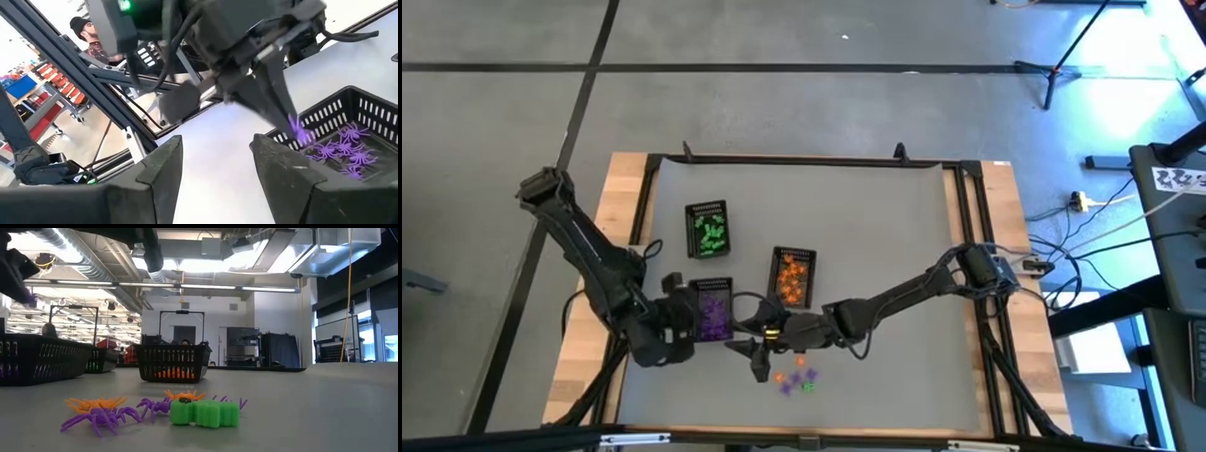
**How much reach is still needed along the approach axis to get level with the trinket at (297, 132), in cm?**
Around 9 centimeters

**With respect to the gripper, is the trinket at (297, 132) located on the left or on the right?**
Right

